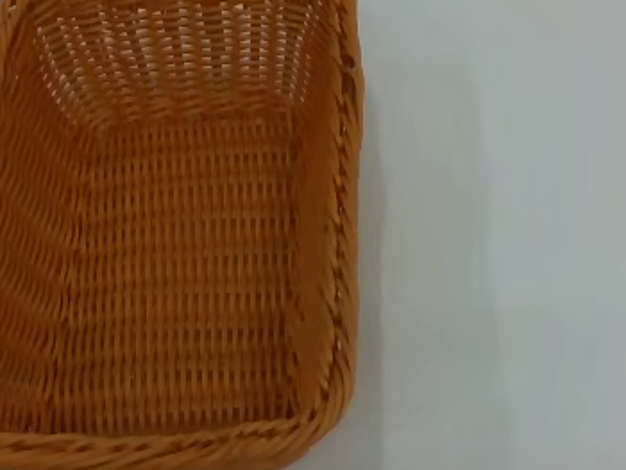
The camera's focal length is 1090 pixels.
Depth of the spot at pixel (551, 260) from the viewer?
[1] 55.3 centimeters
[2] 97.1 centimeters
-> 1
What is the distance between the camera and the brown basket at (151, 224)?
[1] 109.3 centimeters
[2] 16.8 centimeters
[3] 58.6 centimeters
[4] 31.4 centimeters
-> 3
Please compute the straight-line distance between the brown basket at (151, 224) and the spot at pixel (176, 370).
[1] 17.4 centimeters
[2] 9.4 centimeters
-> 2
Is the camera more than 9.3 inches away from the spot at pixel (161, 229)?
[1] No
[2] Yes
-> 2
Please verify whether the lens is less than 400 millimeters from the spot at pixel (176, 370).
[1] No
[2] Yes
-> 1
